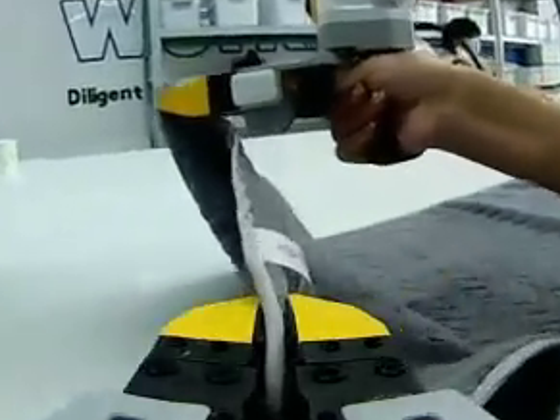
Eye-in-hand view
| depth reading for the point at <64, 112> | 2.51m |
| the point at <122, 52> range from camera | 2.58m |
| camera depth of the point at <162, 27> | 2.22m |
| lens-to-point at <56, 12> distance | 2.28m |
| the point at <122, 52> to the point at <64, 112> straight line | 0.59m |
